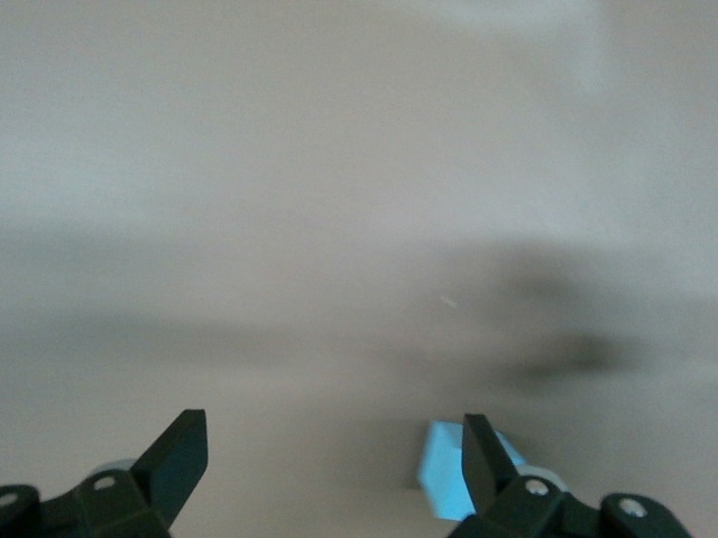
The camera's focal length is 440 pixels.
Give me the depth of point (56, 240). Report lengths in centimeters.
Approximately 35.4 centimeters.
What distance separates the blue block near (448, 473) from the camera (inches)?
Approximately 14.1 inches.
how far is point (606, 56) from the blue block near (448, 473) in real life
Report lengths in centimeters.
Approximately 39.3 centimeters.
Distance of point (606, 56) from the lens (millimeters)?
Approximately 390 millimeters.
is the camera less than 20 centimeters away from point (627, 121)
Nope.
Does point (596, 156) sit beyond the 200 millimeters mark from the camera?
Yep.
